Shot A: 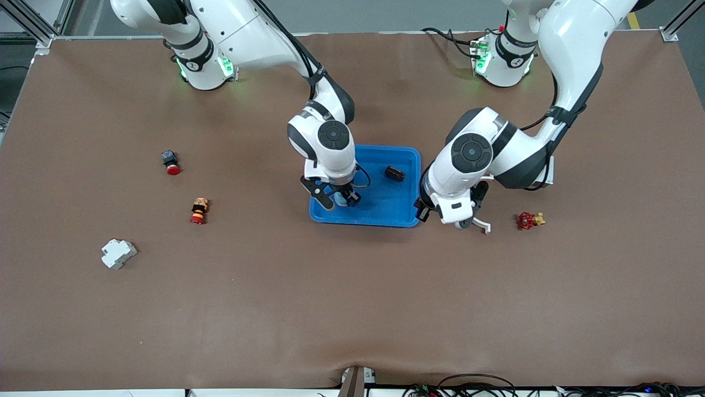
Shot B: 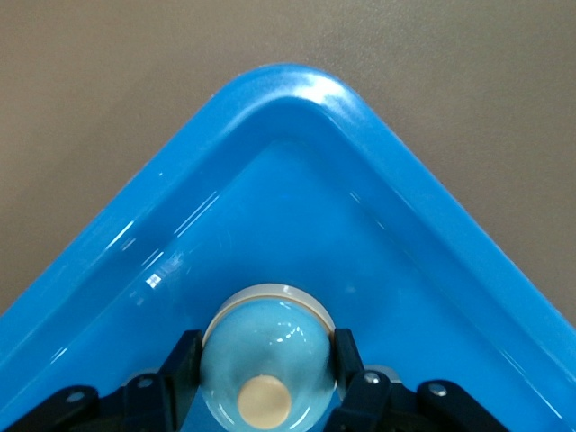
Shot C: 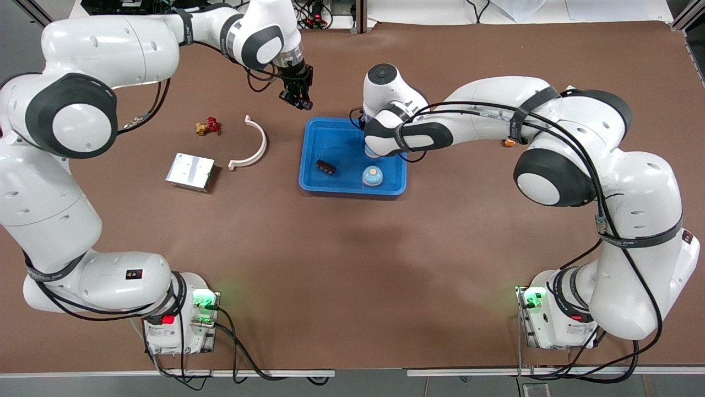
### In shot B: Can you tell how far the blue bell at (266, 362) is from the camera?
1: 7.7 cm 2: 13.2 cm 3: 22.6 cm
2

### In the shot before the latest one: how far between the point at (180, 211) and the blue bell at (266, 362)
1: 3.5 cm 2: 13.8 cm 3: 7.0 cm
3

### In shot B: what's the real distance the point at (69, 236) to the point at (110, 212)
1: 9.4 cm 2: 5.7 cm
2

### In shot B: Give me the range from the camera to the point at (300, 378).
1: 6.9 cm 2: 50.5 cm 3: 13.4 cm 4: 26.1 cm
3

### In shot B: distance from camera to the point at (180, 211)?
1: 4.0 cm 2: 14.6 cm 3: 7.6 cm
2

